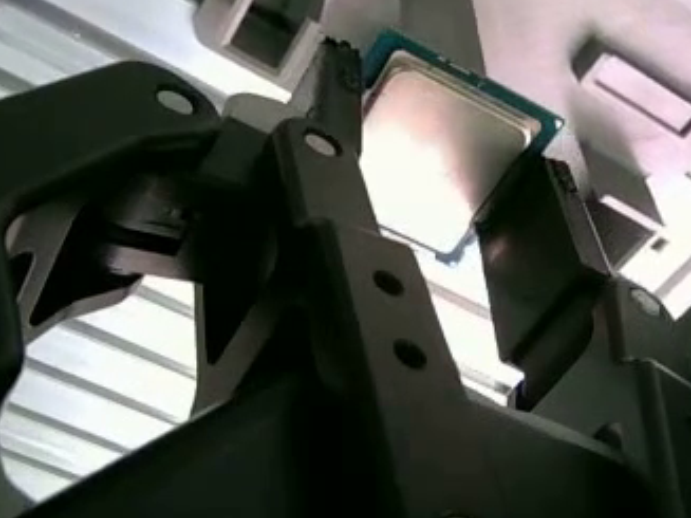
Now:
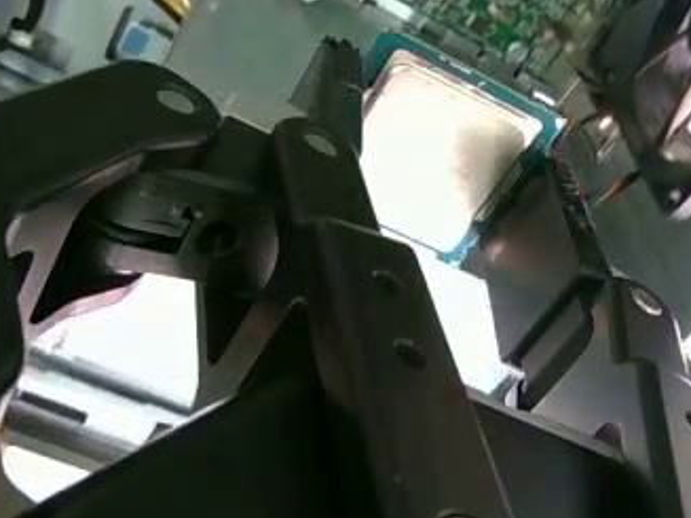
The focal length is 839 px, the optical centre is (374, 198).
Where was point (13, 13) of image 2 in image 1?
out of view
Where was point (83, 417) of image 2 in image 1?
out of view
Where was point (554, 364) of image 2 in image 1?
on the gripper
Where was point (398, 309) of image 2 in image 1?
on the gripper
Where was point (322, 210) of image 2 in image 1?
on the gripper
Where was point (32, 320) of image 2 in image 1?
on the gripper
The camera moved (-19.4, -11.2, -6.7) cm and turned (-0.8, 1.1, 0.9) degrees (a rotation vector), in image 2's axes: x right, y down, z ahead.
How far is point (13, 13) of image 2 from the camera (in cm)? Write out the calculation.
Match in image 1: out of view, so can't triangulate
Estimated depth ≈ 33.0 cm
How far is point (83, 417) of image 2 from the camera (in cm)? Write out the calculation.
Match in image 1: out of view, so can't triangulate
Estimated depth ≈ 22.5 cm
